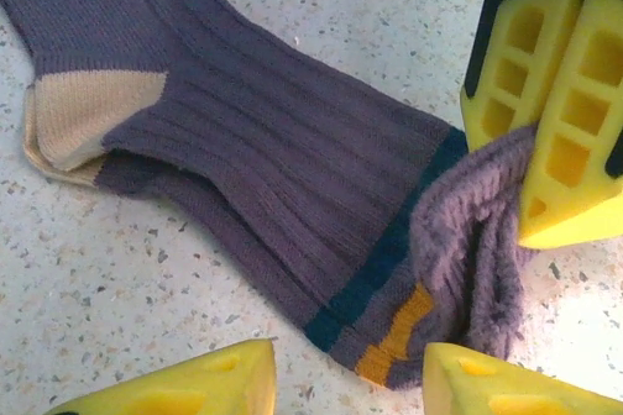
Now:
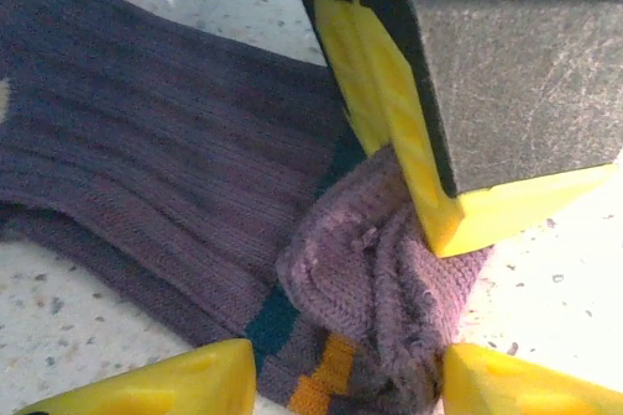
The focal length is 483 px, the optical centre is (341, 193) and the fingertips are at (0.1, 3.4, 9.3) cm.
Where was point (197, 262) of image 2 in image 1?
[300, 239]
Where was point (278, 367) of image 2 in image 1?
[352, 335]
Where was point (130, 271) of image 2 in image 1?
[241, 236]
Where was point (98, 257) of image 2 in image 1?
[216, 220]
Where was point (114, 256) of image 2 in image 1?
[231, 221]
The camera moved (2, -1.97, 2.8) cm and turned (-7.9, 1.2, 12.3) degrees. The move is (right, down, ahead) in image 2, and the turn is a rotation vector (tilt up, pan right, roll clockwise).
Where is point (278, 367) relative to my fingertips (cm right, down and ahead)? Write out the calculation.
Same point in image 1: (352, 335)
Lens distortion: small
With the camera's turn undone = (352, 335) rotated by (7.9, -1.2, -12.3) degrees = (364, 261)
Parallax in y = 261 - 367 = -106 px
Pixels from centre = 261 - 193 = 68 px
Depth = (focal length * move down - pixels from centre * move ahead) / parallax = (483 * (-1.97) - 68 * 2.8) / (-106) = (-951.51 - 190.4) / (-106) = -1141.91 / (-106) = 10.8 cm
Right of the camera = (x - centre x) * depth / focal length = (278 - 341) * 10.8 / 483 = -1.4 cm
Down from the camera = (y - centre y) * depth / focal length = (367 - 193) * 10.8 / 483 = 3.9 cm
From the fingertips = (right, down, depth) - fingertips = (-1.4, 3.9, 10.8) - (0.1, 3.4, 9.3) = (-1.5, 0.5, 1.5) cm
Between the fingers? maybe
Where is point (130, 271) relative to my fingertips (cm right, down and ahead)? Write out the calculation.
Same point in image 1: (241, 236)
Lens distortion: small
With the camera's turn undone = (241, 236) rotated by (7.9, -1.2, -12.3) degrees = (235, 191)
Parallax in x = 235 - 130 = 105 px
Pixels from centre = 235 - 341 = -106 px
Depth = (focal length * move right - pixels from centre * move ahead) / parallax = (483 * 2 - (-106) * 2.8) / 105 = (966 - (-296.8)) / 105 = 1262.8 / 105 = 12.0 cm
Right of the camera = (x - centre x) * depth / focal length = (130 - 341) * 12.0 / 483 = -5.2 cm
Down from the camera = (y - centre y) * depth / focal length = (271 - 193) * 12.0 / 483 = 1.9 cm
From the fingertips = (right, down, depth) - fingertips = (-5.2, 1.9, 12.0) - (0.1, 3.4, 9.3) = (-5.3, -1.5, 2.7) cm
Between the fingers? no
